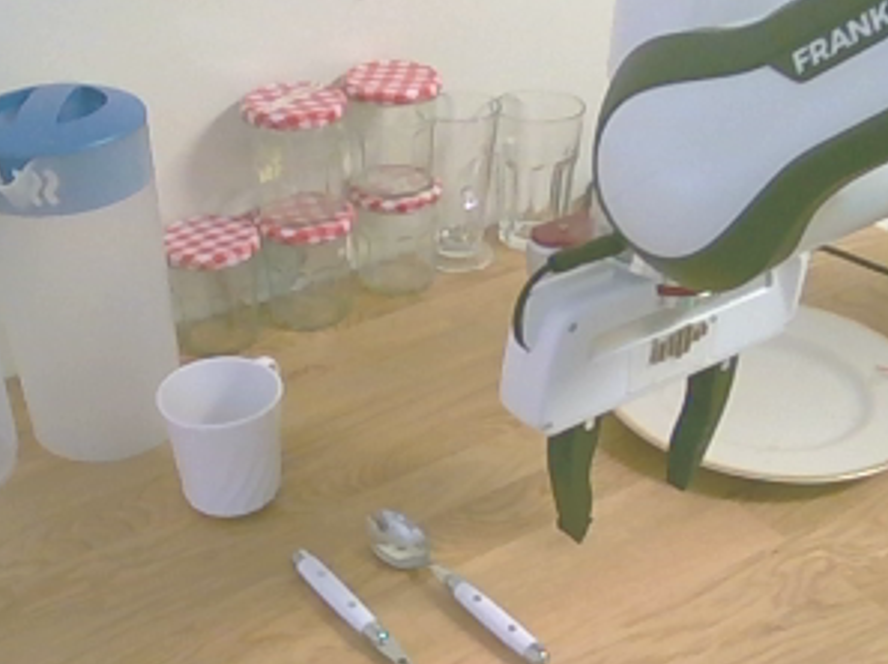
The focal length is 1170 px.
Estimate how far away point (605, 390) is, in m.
0.61
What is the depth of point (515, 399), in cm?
60.2
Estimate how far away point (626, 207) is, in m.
0.45
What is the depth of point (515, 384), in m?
0.60
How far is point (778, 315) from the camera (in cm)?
67.4
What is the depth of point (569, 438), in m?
0.64
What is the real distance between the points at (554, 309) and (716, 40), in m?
0.18
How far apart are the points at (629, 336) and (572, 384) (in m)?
0.04
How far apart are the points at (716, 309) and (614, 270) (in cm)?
7.8
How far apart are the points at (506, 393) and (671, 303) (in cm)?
10.0
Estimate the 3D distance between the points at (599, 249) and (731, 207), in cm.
15.8
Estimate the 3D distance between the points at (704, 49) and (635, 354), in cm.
21.8
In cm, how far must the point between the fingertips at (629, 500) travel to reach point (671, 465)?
4.1
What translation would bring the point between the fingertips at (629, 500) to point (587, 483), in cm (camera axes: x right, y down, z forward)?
-3.4, -1.2, -5.4
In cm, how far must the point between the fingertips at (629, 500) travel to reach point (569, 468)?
7.5
